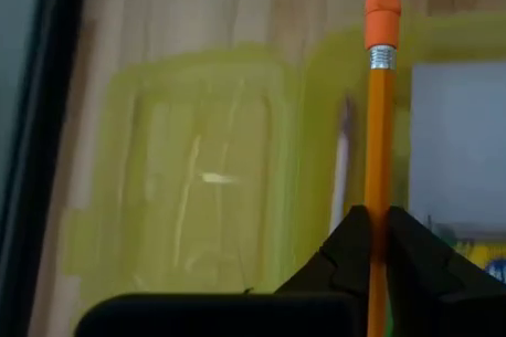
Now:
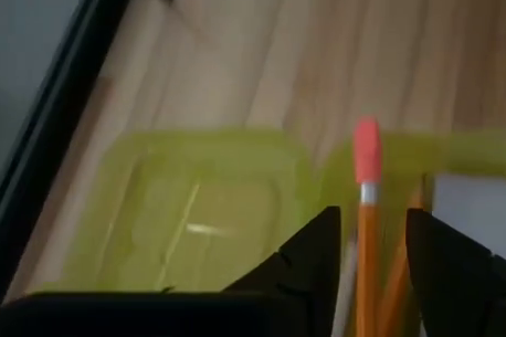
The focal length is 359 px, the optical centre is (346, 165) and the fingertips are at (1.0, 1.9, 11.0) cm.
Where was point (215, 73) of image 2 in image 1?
out of view
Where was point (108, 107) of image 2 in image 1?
[98, 46]
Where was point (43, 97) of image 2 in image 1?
[33, 50]
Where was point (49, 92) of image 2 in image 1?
[37, 42]
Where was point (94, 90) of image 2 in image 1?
[80, 31]
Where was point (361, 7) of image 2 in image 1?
out of view
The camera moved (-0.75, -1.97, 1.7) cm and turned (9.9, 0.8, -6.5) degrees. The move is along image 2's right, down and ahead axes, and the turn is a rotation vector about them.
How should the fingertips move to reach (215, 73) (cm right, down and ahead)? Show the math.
Match in image 1: out of view, so can't triangulate
Estimated depth ~ 22.7 cm
Right of the camera = (x - centre x) * depth / focal length = (215 - 346) * 22.7 / 359 = -8.3 cm
Down from the camera = (y - centre y) * depth / focal length = (73 - 165) * 22.7 / 359 = -5.8 cm
From the fingertips = (right, down, depth) - fingertips = (-8.3, -5.8, 22.7) - (1.0, 1.9, 11.0) = (-9.3, -7.7, 11.7) cm
Would the fingertips close on that exact spot? no
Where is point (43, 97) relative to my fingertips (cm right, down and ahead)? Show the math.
Match in image 1: (33, 50)
Lens distortion: small, but there's too little parallax to triangulate reliably
Estimated depth ~ 24.2 cm
Right of the camera ~ -20.7 cm
Down from the camera ~ -4.7 cm
From the fingertips = (right, down, depth) - fingertips = (-20.7, -4.7, 24.2) - (1.0, 1.9, 11.0) = (-21.7, -6.6, 13.2) cm
Would the fingertips close on that exact spot? no
